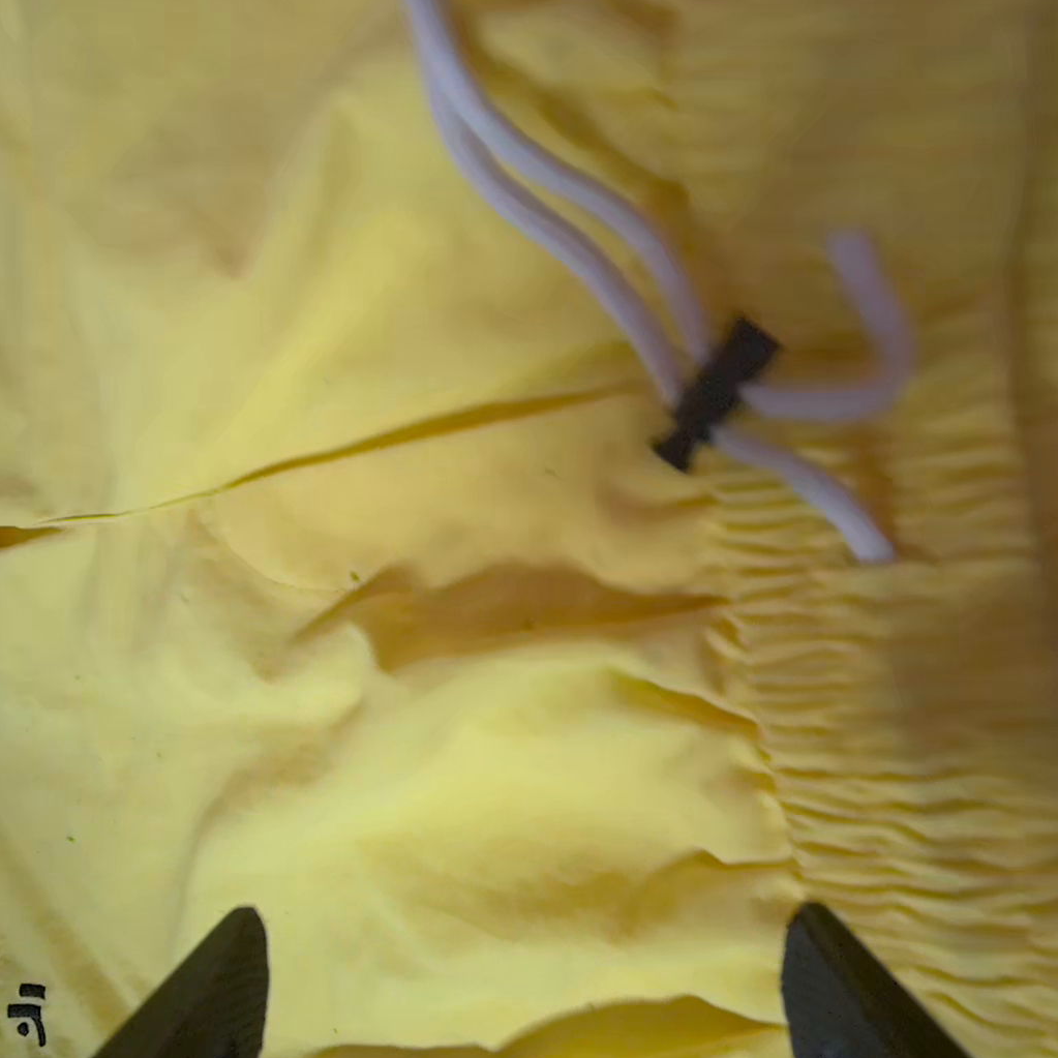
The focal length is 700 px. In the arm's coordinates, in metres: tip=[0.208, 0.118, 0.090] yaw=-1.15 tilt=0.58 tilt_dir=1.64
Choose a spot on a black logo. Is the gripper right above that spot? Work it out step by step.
Black logo: pixel (28, 1013)
Going straight down, the gripper lands at: (652, 751)
Offset right in the image ≈ -0.340 m
Offset up in the image ≈ -0.254 m
Image right, in the arm's axes = (cos(yaw), sin(yaw)) = (cos(-1.15), sin(-1.15)) = (0.408, -0.913)
Image up, in the arm's axes = (-sin(yaw), cos(yaw)) = (0.913, 0.408)
Move = offset right * image right + offset up * image up = -0.340 * (0.408, -0.913) + (-0.254) * (0.913, 0.408) = (-0.371, 0.207) m
Goal = tip + move = (0.208, 0.118) + (-0.371, 0.207) = (-0.163, 0.325) m
Distance to move = sqrt((-0.371)^2 + 0.207^2) = 0.425 m
Lined up (within 0.02 m)? 0.425 >= 0.02, so no
